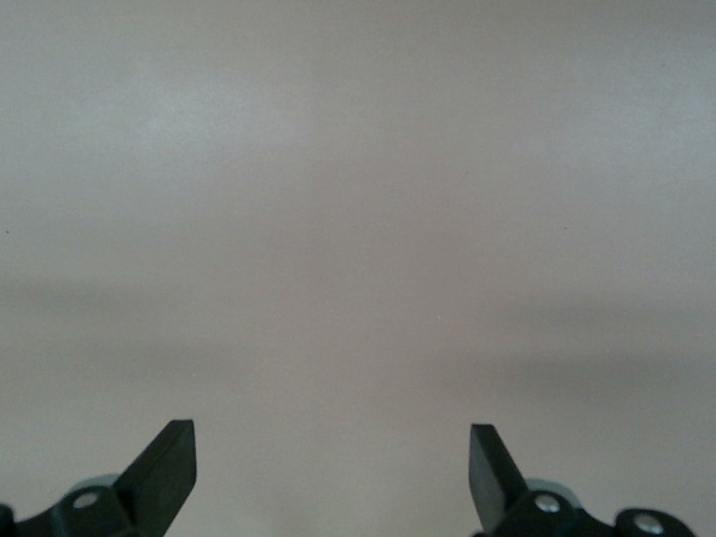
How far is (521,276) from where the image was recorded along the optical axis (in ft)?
1.764

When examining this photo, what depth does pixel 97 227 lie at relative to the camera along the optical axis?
0.570 metres

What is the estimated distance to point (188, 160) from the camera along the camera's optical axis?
0.547 meters

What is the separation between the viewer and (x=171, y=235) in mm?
564

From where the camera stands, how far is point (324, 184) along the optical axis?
1.769 feet

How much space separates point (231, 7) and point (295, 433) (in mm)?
508

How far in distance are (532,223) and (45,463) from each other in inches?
27.61

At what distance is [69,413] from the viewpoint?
2.025 feet

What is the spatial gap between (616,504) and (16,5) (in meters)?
0.923

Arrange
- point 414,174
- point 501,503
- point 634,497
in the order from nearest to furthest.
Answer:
point 501,503
point 414,174
point 634,497

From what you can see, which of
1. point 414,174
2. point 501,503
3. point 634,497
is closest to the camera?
point 501,503

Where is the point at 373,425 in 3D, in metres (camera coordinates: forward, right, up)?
(0.585, 0.019, -0.195)

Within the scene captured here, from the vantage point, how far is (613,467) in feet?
1.855

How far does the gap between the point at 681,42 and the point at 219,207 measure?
1.763ft

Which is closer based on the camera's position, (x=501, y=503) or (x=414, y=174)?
(x=501, y=503)

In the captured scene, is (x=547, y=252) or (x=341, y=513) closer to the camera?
(x=547, y=252)

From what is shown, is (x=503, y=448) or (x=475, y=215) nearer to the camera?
(x=503, y=448)

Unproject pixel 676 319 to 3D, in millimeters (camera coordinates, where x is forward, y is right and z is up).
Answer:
(530, 369, -59)

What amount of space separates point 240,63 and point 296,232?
0.656 feet

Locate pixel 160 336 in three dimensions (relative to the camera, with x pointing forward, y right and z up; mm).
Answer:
(588, -247, -85)

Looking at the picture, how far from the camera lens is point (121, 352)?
596 mm

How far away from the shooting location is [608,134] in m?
0.503

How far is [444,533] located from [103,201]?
596mm
